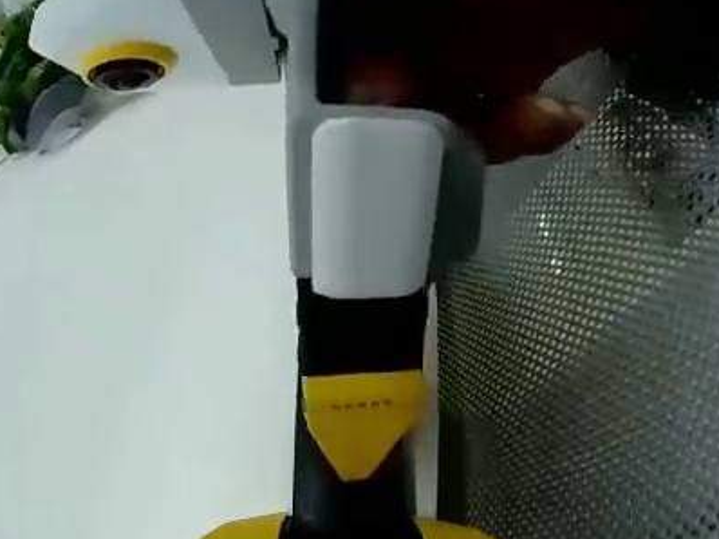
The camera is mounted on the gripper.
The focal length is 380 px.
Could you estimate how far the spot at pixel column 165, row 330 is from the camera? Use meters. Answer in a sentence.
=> The distance between the lens and the spot at pixel column 165, row 330 is 0.16 meters.
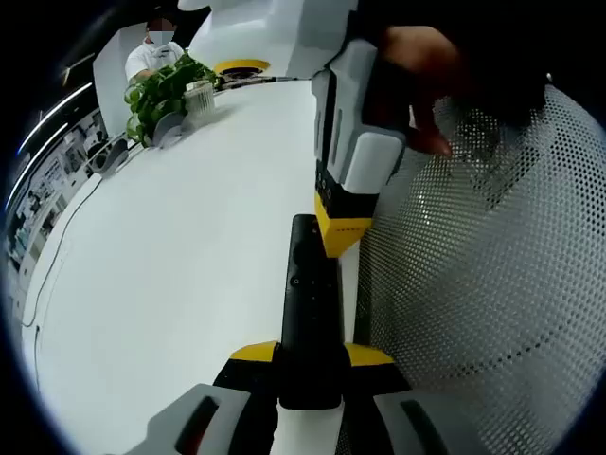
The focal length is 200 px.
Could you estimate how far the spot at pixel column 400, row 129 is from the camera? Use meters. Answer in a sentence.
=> The distance between the lens and the spot at pixel column 400, row 129 is 0.06 meters.
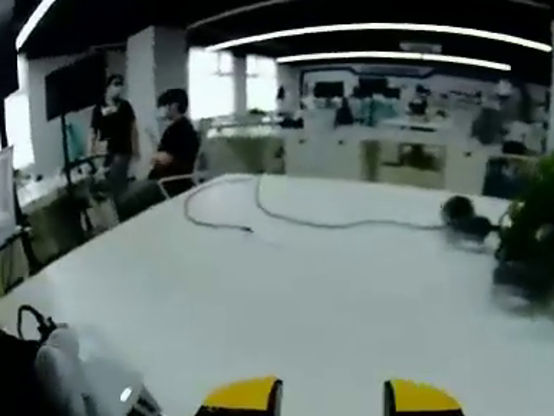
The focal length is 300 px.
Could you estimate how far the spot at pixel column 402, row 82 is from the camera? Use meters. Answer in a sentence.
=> The distance between the lens and the spot at pixel column 402, row 82 is 3.29 meters.
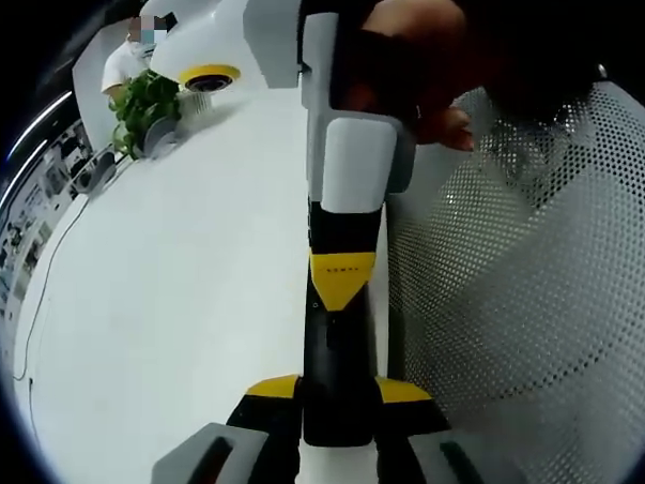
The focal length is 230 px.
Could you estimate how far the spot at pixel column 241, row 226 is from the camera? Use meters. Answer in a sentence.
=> The distance between the lens and the spot at pixel column 241, row 226 is 0.20 meters.
